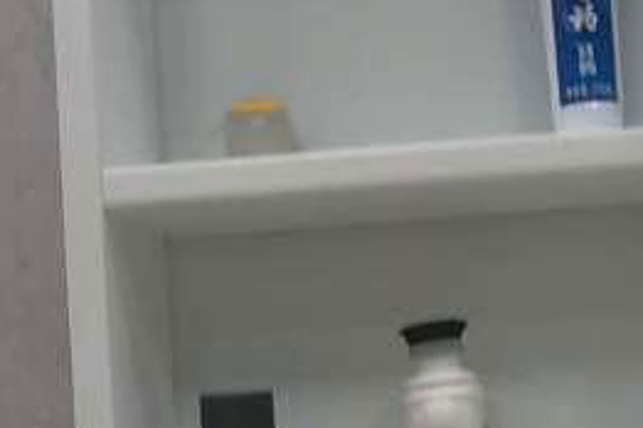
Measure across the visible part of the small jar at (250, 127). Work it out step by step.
True span ≈ 3.2 cm
Endpoints: (225, 127), (291, 127)
Apparent span = 291 - 225 = 66 px
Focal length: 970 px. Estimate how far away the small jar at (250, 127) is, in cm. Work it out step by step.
Depth = focal length × true span / apparent span = 970 × 3.2 / 66 = 47.0 cm
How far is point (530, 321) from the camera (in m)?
0.51
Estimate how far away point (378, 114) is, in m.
0.51
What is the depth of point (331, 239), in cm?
51.5
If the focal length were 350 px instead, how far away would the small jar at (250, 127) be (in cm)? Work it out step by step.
Depth = focal length × true span / apparent span = 350 × 3.2 / 66 = 17.0 cm
